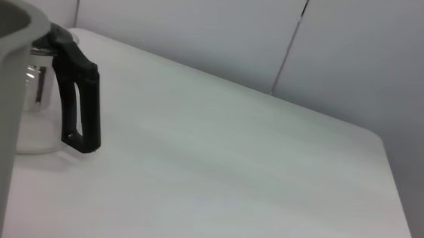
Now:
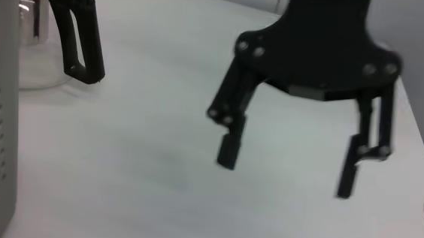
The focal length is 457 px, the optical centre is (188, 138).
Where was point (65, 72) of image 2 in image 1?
[62, 140]
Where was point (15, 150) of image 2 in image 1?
[1, 222]
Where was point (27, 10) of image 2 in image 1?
[32, 77]
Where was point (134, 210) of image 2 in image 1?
out of view
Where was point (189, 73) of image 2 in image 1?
[184, 148]
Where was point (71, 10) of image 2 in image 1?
[75, 83]
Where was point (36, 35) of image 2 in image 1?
[38, 101]
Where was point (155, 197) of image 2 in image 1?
out of view
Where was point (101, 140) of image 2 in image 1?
[89, 212]
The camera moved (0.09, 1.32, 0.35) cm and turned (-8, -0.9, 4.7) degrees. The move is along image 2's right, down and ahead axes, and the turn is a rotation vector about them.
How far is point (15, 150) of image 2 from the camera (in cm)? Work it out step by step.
In image 1: (1, 222)
Lens distortion: small
Without the rotation = (1, 222) rotated by (8, 0.9, -4.7) degrees = (17, 171)
Shift in y = 171 - 150 = 21 px
Pixels from centre = 171 - 138 = 33 px
Depth = (focal length × move down - pixels from centre × move ahead) / shift = (457 × 1.32 - 33 × 0.35) / 21 = (603.24 - 11.55) / 21 = 591.69 / 21 = 28.2 cm
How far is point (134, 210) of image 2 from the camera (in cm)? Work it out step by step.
In image 1: out of view, so can't triangulate
Depth ≈ 35.9 cm
